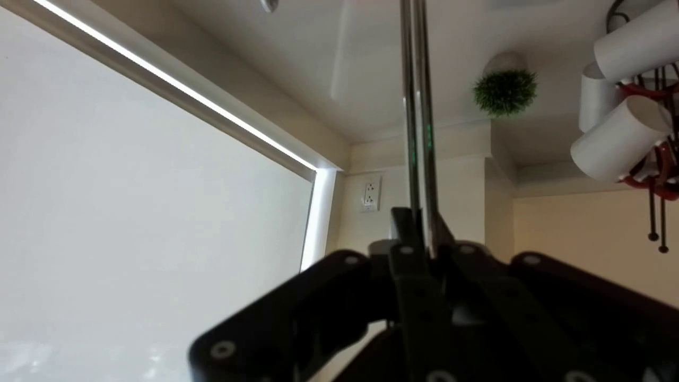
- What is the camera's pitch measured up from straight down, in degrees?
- 70 degrees
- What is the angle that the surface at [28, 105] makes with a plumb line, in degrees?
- 5 degrees
